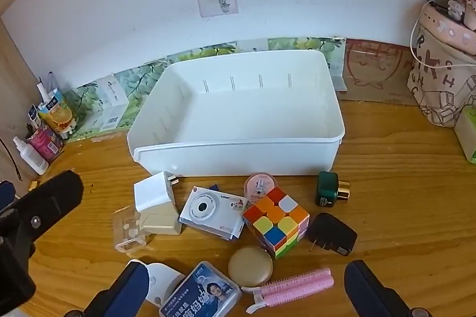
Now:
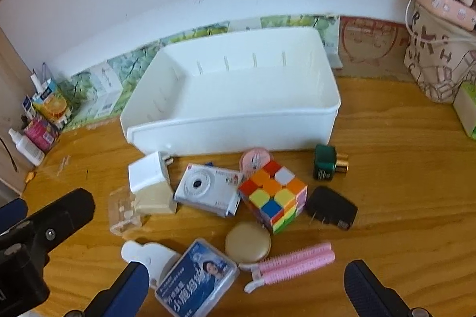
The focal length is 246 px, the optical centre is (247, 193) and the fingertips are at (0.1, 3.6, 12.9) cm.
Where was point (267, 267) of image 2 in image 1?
[268, 290]
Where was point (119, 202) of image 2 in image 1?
[124, 220]
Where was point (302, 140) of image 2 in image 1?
[306, 167]
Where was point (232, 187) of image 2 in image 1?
[237, 212]
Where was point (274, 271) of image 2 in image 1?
[275, 295]
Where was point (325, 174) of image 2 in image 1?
[327, 201]
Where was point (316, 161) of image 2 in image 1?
[318, 189]
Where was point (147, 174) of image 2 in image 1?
[153, 194]
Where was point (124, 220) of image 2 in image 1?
[129, 238]
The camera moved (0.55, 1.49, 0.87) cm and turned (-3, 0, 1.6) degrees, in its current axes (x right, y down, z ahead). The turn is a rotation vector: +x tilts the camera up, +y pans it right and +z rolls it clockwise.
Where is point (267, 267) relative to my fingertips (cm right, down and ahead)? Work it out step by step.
Same point in image 1: (268, 290)
Lens distortion: small
Corrected for the turn = (268, 290) rotated by (3, 0, -1.6) degrees = (270, 275)
Parallax in y = 275 - 267 = 8 px, too small to triangulate
Depth ~ 24.8 cm
Right of the camera ~ 2.1 cm
Down from the camera ~ 7.7 cm
Offset = (right, down, depth) - fingertips = (2.1, 7.7, 24.8) - (0.1, 3.6, 12.9) = (2.0, 4.1, 11.9) cm
Would closing now pinch that exact spot? no
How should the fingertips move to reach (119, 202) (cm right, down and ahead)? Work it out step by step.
Same point in image 1: (124, 220)
Lens distortion: too large to triangulate
Depth ~ 32.1 cm
Right of the camera ~ -18.5 cm
Down from the camera ~ 1.2 cm
Offset = (right, down, depth) - fingertips = (-18.5, 1.2, 32.1) - (0.1, 3.6, 12.9) = (-18.6, -2.4, 19.2) cm
Would closing now pinch that exact spot? no
